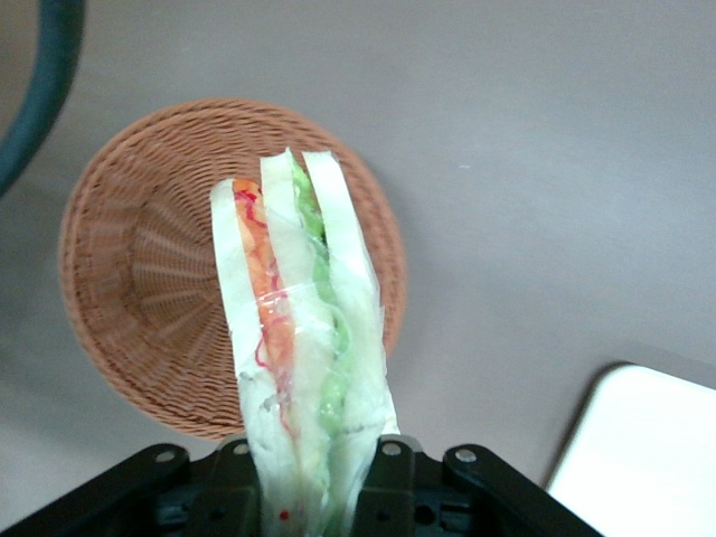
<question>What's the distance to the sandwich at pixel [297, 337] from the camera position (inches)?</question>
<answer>5.3</answer>
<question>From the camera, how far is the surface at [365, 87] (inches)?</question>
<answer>14.8</answer>
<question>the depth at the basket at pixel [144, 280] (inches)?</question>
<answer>15.9</answer>
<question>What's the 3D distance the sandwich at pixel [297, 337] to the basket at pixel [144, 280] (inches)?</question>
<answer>12.9</answer>
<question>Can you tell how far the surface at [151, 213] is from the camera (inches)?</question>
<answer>15.5</answer>
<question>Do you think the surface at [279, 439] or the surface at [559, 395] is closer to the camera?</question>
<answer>surface at [279, 439]</answer>
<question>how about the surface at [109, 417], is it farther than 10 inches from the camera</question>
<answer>Yes.</answer>
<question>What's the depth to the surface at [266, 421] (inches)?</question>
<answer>4.8</answer>
